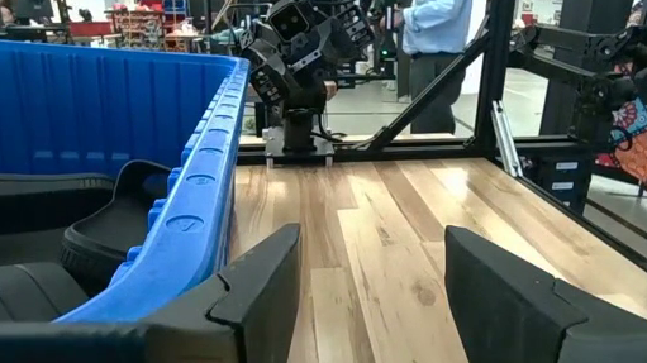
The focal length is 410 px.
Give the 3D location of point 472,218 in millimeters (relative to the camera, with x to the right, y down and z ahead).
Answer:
(206, 50, 556)

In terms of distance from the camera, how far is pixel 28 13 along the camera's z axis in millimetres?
4746

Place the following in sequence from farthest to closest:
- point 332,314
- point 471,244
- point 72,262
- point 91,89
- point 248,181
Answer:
point 248,181, point 91,89, point 332,314, point 72,262, point 471,244

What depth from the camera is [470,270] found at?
3.34 inches

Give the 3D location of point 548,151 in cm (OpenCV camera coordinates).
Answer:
(46.0, -6.2, 81.0)

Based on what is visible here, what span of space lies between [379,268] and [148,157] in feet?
1.187

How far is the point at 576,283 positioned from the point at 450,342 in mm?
172

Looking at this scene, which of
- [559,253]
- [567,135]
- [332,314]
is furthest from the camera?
[567,135]

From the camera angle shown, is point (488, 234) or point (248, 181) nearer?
point (488, 234)

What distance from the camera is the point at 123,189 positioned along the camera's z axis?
434 millimetres

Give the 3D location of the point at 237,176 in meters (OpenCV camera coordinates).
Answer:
(-0.148, -0.009, 0.716)

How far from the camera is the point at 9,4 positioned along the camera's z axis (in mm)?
4670

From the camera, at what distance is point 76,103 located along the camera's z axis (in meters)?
0.549

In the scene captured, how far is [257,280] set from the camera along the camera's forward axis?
7.4cm

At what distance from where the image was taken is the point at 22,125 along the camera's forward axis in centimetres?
54.7

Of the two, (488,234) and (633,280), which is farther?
(488,234)

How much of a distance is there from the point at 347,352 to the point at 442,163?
0.507 m

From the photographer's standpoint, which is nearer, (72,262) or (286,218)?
(72,262)

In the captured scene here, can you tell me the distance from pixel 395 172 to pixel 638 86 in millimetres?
429

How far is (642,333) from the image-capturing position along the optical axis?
54 millimetres

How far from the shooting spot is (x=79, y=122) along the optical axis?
55.8 cm

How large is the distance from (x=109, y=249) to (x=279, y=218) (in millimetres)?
272

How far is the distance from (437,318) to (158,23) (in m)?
5.563
